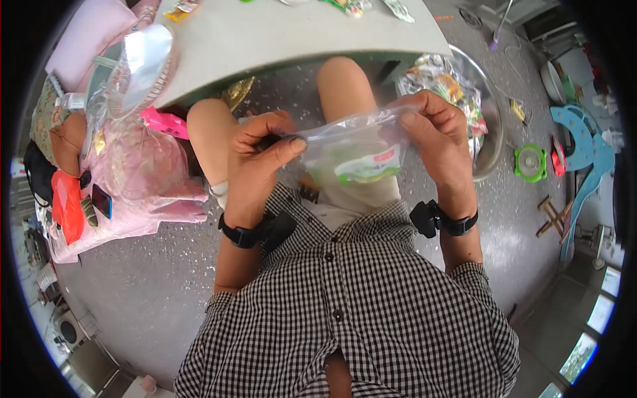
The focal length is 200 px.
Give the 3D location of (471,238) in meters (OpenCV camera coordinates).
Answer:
(0.229, 0.059, 0.239)

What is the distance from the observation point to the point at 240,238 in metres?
0.25

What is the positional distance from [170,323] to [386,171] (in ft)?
4.71

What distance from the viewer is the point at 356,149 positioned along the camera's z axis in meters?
0.26

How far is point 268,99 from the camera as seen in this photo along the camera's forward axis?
75.2 cm

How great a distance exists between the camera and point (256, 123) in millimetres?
178

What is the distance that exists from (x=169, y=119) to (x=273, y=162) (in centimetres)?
38.6

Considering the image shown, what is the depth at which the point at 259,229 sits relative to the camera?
0.27 m

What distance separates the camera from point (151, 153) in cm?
40.2

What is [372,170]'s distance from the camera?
0.811ft

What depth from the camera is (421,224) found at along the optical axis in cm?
25.7

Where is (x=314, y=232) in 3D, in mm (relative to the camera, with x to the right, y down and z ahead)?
(-10, 59, 356)

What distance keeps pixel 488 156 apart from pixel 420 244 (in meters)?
0.55

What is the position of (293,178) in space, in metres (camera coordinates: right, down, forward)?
(-0.073, -0.058, 0.552)

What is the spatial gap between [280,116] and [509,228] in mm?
1468

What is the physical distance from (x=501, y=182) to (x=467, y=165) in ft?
3.75

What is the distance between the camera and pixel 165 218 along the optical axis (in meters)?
0.47
